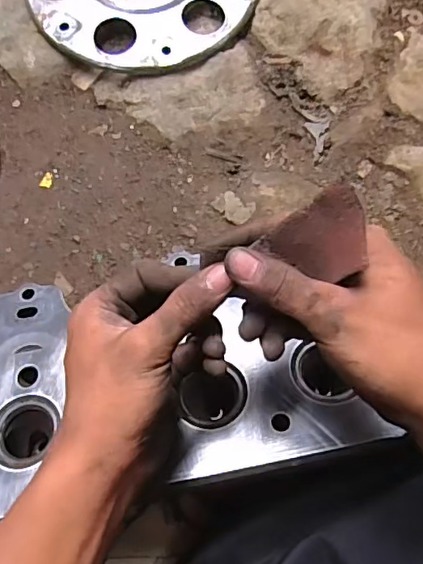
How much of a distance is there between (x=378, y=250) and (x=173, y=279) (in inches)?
4.29

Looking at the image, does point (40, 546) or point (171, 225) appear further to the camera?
point (171, 225)

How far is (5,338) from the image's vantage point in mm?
402

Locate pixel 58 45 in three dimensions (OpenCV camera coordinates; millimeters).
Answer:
(-165, -255, 572)

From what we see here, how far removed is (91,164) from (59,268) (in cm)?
11.7

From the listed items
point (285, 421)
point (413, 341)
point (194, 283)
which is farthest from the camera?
point (285, 421)

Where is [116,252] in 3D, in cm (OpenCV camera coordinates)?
(-9.7, -3.0, 54.1)

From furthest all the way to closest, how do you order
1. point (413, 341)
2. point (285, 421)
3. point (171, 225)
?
1. point (171, 225)
2. point (285, 421)
3. point (413, 341)

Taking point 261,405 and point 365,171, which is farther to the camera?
point 365,171

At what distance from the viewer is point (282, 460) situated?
338mm

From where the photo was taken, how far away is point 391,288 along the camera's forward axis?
25.6 cm

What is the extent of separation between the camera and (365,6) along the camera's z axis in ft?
1.979

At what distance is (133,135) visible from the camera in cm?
57.0

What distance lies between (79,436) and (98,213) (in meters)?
0.325

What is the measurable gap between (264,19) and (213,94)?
108 millimetres

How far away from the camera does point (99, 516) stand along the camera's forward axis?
0.883ft

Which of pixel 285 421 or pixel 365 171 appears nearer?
pixel 285 421

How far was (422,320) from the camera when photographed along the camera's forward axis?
255 mm

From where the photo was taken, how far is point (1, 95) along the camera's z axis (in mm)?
573

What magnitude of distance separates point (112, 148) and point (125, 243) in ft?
0.355

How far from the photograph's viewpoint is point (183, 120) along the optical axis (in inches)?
22.19

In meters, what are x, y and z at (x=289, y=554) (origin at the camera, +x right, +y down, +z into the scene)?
(0.050, 0.173, 0.346)

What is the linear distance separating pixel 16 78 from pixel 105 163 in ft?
0.455
